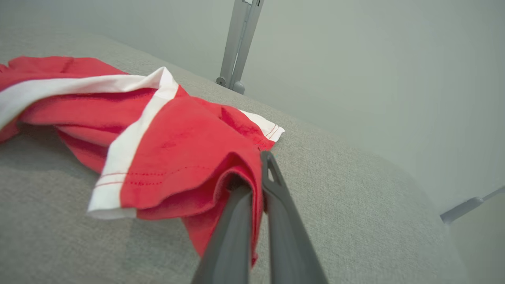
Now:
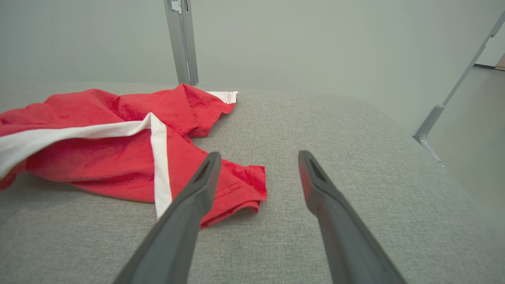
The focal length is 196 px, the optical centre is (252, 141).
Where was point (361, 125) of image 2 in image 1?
[409, 219]
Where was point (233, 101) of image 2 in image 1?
[276, 138]
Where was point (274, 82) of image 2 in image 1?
[317, 109]
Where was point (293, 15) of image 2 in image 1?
[368, 50]
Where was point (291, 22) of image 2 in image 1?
[362, 56]
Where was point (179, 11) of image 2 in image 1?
[249, 2]
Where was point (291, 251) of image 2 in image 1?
out of view
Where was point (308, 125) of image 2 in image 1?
[351, 201]
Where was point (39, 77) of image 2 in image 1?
[87, 16]
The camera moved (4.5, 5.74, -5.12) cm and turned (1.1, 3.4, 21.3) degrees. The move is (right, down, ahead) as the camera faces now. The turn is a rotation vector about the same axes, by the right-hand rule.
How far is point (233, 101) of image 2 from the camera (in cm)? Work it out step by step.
Match in image 1: (276, 138)
Lens distortion: small
Corrected for the turn = (276, 138) rotated by (-1.1, -3.4, -21.3) degrees = (263, 135)
Parallax in y = 135 − 101 = 34 px
Pixels from centre = 135 − 141 = -6 px
Depth = (focal length × move down − pixels from centre × move ahead) ÷ parallax = (196 × 5.74 − (-6) × (-5.12)) ÷ 34 = (1125.04 − 30.72) ÷ 34 = 1094.32 ÷ 34 = 32.2 cm
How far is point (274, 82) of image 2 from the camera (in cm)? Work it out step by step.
Match in image 1: (317, 109)
Lens distortion: small
Corrected for the turn = (317, 109) rotated by (-1.1, -3.4, -21.3) degrees = (289, 94)
Parallax in x = 289 − 274 = 15 px
Pixels from centre = 289 − 252 = 37 px
Depth = (focal length × move right − pixels from centre × move ahead) ÷ parallax = (196 × 4.5 − 37 × (-5.12)) ÷ 15 = (882 − (-189.44)) ÷ 15 = 1071.44 ÷ 15 = 71.4 cm
